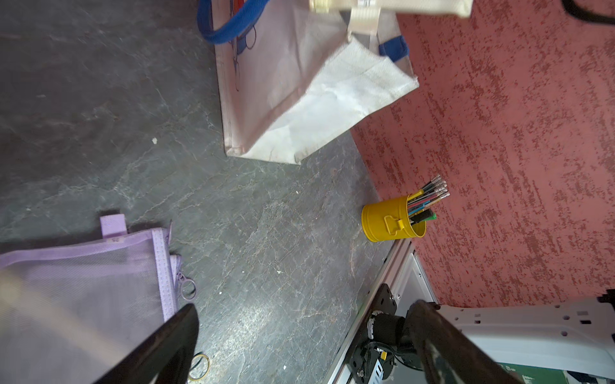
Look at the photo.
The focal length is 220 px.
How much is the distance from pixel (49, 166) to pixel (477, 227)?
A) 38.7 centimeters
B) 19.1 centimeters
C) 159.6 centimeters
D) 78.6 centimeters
D
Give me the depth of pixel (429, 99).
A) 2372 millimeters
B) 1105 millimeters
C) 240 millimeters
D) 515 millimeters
D
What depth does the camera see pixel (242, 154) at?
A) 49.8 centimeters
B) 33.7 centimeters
B
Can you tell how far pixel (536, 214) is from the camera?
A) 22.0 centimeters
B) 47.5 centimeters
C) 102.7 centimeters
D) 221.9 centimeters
B
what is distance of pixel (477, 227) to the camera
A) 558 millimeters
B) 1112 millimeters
A
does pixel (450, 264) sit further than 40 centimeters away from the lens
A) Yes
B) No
A
